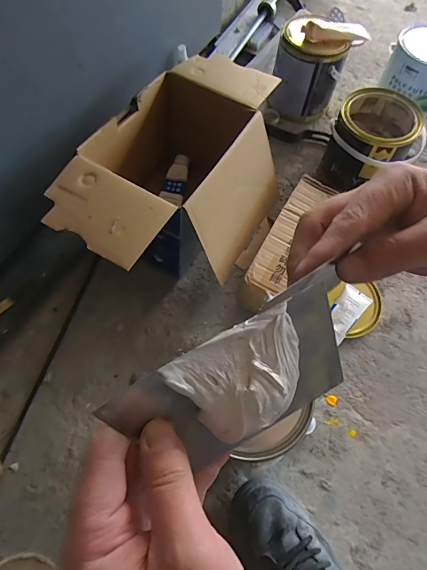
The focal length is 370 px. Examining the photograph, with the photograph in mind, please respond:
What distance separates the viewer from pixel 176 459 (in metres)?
0.172

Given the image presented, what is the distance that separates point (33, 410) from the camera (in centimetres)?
57.4

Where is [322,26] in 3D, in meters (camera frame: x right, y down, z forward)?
(0.229, -0.543, 0.773)

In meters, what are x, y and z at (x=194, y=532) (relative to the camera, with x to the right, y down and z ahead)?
(-0.008, 0.102, 0.151)

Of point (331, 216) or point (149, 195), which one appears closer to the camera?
point (331, 216)

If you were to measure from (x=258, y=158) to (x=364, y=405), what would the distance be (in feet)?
1.483

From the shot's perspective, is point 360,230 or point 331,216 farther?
point 331,216

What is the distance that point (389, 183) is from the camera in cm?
21.3

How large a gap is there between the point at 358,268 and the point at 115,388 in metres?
0.497

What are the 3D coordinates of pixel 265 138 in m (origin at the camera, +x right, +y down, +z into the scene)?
(0.089, -0.253, 0.634)

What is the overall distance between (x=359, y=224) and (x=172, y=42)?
0.787 m

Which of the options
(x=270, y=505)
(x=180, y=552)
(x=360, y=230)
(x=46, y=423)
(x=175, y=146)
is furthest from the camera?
(x=175, y=146)

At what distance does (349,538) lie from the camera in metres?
0.521

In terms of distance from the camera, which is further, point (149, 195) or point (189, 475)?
point (149, 195)

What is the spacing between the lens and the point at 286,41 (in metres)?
0.787

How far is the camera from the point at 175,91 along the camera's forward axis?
678 millimetres

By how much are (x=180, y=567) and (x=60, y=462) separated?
47.1cm

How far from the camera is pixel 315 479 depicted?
55.5 cm

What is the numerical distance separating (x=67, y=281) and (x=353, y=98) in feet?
2.180

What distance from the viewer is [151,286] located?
670 millimetres

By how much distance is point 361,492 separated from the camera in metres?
0.546

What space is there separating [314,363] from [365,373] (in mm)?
471

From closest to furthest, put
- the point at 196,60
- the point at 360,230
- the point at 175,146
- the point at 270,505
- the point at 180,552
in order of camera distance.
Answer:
the point at 180,552, the point at 360,230, the point at 270,505, the point at 196,60, the point at 175,146
